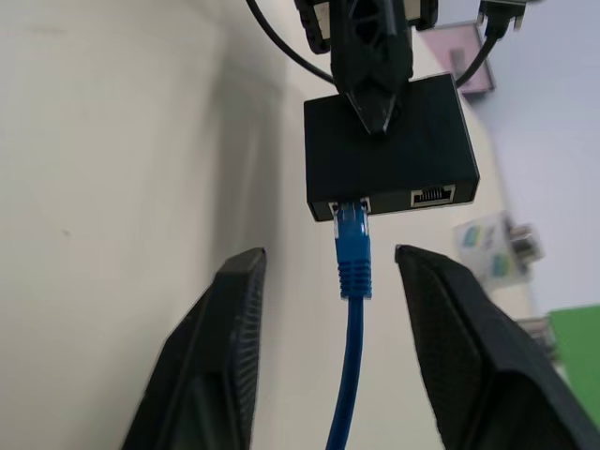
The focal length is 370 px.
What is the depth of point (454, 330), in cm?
6.6
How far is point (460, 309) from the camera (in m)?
0.066
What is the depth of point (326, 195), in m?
0.131
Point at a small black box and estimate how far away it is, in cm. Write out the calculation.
Pixel: (419, 166)
Opposite edges: (306, 167), (468, 136)
Apparent span = sqrt((468 - 306)^2 + (167 - 136)^2) = 165 px
Physical span: about 5.8 cm
Distance = focal length * physical span / apparent span = 370 * 5.8 / 165 = 13.0 cm
